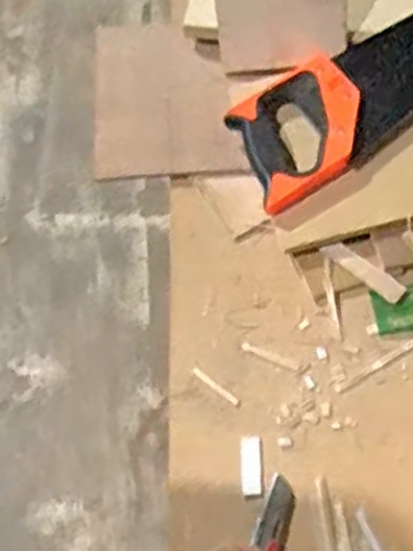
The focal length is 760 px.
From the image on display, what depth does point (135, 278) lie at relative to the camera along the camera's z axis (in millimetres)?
1550

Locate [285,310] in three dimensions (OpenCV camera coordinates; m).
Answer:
(0.073, 0.032, 0.697)

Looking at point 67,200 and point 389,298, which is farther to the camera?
point 67,200

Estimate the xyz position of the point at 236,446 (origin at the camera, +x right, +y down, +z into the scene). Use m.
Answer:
(0.026, 0.147, 0.644)

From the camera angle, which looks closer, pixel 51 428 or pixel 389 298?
pixel 389 298

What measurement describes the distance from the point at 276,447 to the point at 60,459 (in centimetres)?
89.1

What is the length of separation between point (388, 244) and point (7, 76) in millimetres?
1289

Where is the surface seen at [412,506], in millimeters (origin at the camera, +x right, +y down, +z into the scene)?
(172, 192, 623)

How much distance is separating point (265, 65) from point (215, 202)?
15.5 centimetres

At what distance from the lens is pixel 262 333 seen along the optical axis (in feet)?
2.258

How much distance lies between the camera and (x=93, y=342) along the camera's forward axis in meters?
1.510

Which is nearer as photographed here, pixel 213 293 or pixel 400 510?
pixel 400 510

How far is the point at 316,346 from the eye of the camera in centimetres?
68.2

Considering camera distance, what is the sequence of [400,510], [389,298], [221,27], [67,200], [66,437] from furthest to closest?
1. [67,200]
2. [66,437]
3. [221,27]
4. [389,298]
5. [400,510]

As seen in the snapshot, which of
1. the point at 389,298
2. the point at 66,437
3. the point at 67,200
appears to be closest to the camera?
the point at 389,298

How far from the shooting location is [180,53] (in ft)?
2.606

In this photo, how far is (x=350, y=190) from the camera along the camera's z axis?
718 millimetres

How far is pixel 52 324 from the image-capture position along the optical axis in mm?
1542

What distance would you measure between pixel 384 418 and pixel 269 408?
3.98 inches

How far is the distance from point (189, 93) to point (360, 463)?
39.6 cm

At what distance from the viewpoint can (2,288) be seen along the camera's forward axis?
5.187ft

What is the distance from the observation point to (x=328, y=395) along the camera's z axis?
664mm

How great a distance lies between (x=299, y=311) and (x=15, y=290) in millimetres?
1009
